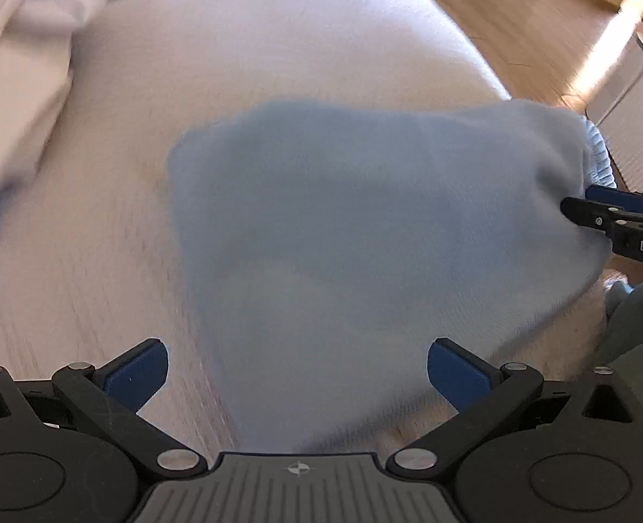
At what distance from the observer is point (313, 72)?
0.278m

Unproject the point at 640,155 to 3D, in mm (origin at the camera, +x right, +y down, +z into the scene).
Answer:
(672, -210, 626)

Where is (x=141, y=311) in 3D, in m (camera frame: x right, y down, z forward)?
(-0.093, 0.026, 0.195)

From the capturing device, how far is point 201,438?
17.9 centimetres

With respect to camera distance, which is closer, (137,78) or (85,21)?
(85,21)

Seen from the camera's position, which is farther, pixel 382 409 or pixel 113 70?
pixel 113 70

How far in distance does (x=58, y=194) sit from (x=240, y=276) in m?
0.131

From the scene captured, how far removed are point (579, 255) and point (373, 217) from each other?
15.2 centimetres

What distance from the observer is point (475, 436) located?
0.067 meters

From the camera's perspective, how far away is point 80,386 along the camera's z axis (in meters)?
0.078

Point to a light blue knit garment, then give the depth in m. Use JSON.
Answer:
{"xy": [363, 221], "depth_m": 0.207}

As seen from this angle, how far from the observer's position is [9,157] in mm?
176

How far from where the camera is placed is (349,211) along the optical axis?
0.675 ft

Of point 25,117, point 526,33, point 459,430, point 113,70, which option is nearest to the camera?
point 459,430

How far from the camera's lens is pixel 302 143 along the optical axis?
8.00 inches

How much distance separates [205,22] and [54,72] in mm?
140

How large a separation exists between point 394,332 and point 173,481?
157 millimetres

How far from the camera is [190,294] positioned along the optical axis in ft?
0.635
